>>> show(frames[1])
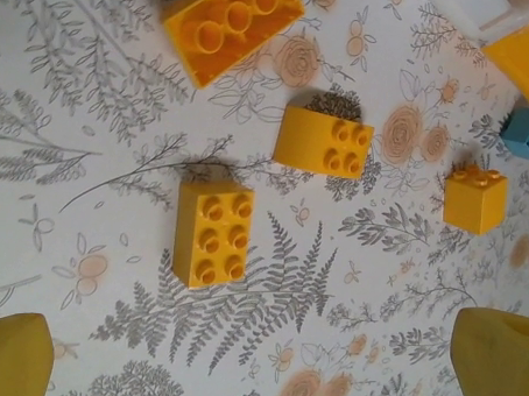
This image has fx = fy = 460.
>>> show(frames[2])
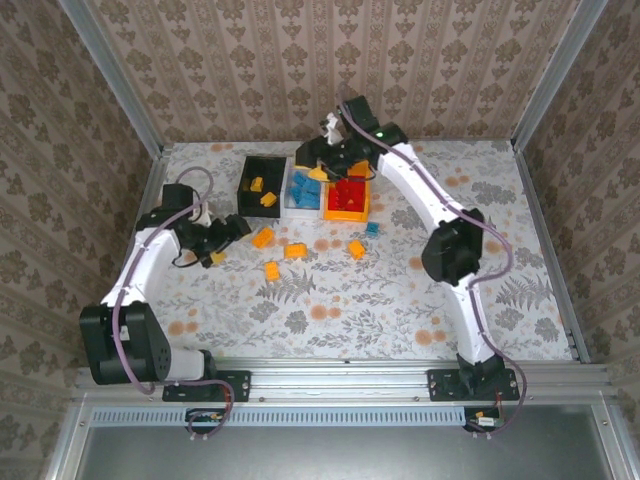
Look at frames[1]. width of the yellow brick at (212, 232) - 35 millimeters
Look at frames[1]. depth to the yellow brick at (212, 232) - 215 millimeters
